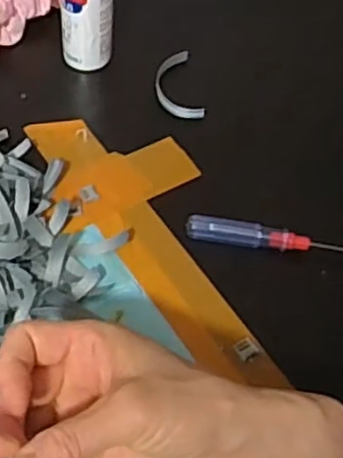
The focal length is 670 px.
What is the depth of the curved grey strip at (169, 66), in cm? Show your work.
Opposite edges: (173, 54), (192, 119)
Actual span ≈ 5.5 cm
Span in pixels = √((192 − 173)² + (119 − 54)²) = 68 px
Distance = focal length × actual span / span in pixels = 670 × 5.5 / 68 = 54.2 cm
